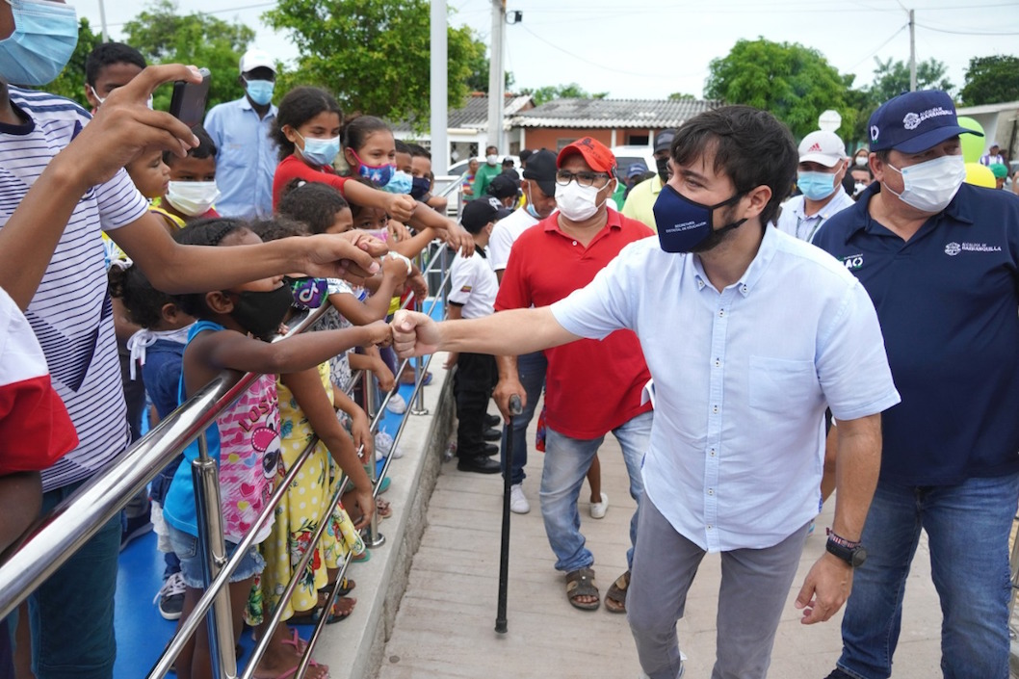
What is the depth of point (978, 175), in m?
3.281
